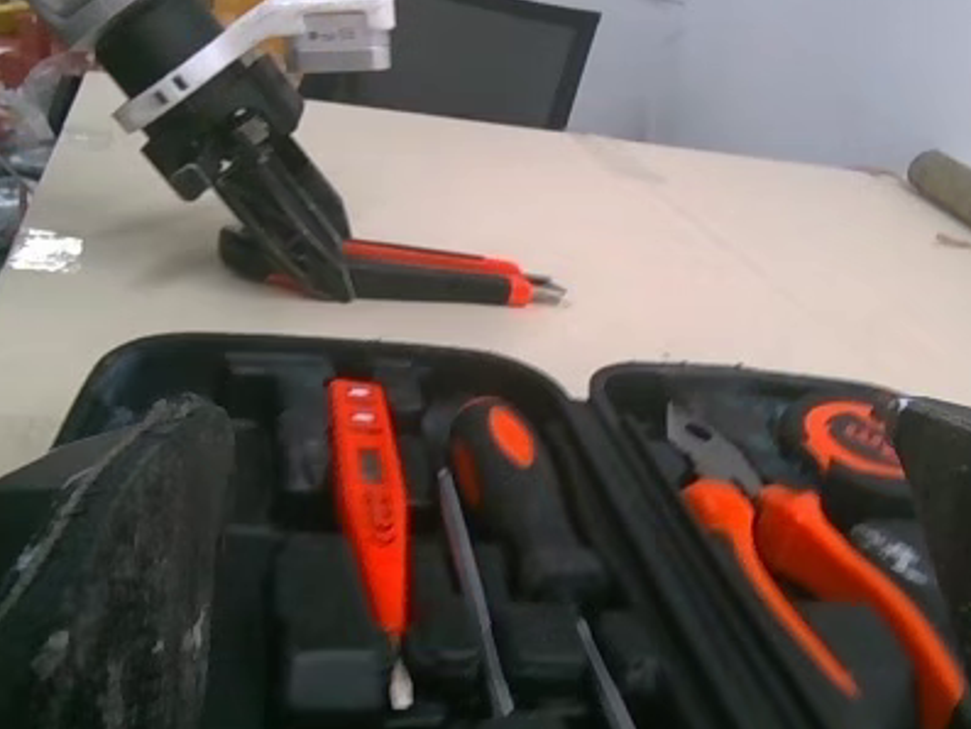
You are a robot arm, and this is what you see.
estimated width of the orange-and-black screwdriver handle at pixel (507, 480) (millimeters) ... 22
